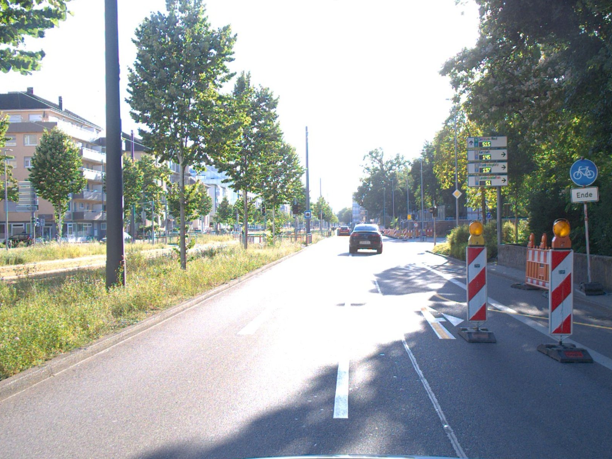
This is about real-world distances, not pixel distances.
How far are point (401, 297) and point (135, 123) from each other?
28.5ft

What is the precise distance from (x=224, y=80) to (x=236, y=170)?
10187mm

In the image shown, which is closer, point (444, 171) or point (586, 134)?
point (586, 134)

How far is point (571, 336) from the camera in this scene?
8.92 m

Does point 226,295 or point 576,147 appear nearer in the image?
point 226,295

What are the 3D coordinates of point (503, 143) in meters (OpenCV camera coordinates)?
(9.00, -3.75, 27.82)

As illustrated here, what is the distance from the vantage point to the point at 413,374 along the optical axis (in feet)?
21.6

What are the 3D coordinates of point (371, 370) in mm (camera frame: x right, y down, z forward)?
(706, 1456, 6667)

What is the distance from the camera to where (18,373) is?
20.2ft

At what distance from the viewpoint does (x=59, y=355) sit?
6924 mm

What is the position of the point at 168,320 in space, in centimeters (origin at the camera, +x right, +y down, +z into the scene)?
(-227, 144, 1035)

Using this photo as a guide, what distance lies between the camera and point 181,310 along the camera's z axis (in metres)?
11.2

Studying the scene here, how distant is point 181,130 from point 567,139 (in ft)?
65.2

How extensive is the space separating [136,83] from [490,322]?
11640 mm

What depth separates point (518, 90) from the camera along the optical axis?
21.8 m

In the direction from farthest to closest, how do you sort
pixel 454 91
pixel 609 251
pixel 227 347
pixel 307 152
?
pixel 307 152 → pixel 454 91 → pixel 609 251 → pixel 227 347

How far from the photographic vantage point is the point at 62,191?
3710 cm

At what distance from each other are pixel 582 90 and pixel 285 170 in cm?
2387

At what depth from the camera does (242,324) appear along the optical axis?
999 centimetres

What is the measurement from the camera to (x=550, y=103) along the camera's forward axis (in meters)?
20.4

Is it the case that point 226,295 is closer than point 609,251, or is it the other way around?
point 226,295

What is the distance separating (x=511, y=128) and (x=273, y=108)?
39.2 feet

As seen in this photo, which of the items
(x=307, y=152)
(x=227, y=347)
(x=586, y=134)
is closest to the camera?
(x=227, y=347)
